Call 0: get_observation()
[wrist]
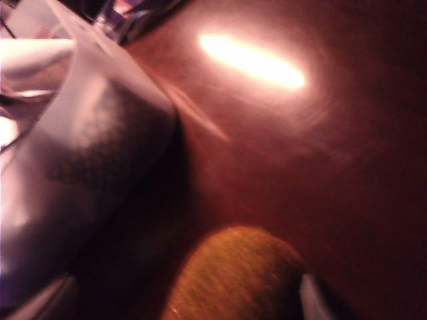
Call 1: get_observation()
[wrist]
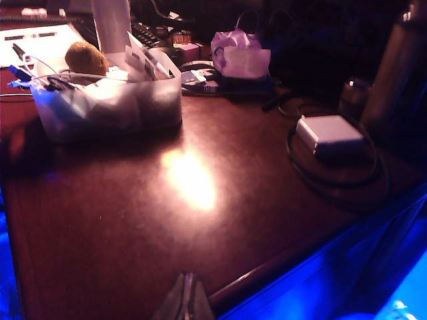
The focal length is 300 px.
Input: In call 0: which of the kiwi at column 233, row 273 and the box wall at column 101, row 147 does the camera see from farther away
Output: the box wall
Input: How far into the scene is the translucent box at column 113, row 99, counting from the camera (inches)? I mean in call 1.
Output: ~18.2 in
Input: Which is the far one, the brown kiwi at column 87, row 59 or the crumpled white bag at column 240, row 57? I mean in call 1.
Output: the crumpled white bag
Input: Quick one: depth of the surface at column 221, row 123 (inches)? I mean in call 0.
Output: ~8.2 in
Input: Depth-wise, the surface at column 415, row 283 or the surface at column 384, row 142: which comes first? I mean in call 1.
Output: the surface at column 415, row 283
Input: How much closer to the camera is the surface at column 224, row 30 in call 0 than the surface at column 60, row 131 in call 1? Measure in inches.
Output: 8.9 in
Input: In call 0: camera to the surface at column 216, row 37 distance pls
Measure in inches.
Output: ~9.4 in
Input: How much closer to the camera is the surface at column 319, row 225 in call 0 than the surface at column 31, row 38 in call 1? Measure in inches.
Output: 28.4 in
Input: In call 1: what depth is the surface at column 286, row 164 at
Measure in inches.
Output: ~18.0 in
